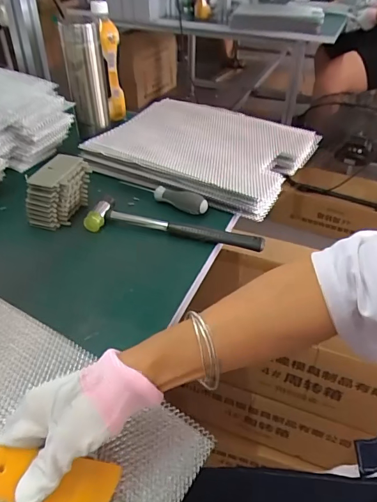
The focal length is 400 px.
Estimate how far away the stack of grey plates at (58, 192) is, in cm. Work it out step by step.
Opposite edges: (58, 154), (58, 228)
Actual size across the view ≈ 10.6 cm
Size in pixels = 228 − 154 = 74 px
Depth = focal length × actual size / size in pixels = 400 × 10.6 / 74 = 57.3 cm
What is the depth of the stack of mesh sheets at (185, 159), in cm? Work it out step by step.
Opposite edges: (84, 141), (277, 200)
Actual size across the view ≈ 35.9 cm
Size in pixels = √((277 − 84)² + (200 − 141)²) = 202 px
Depth = focal length × actual size / size in pixels = 400 × 35.9 / 202 = 71.1 cm
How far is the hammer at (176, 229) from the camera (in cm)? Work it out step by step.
Opposite edges: (84, 217), (263, 237)
Actual size across the view ≈ 25.1 cm
Size in pixels = √((263 − 84)² + (237 − 217)²) = 180 px
Depth = focal length × actual size / size in pixels = 400 × 25.1 / 180 = 55.8 cm
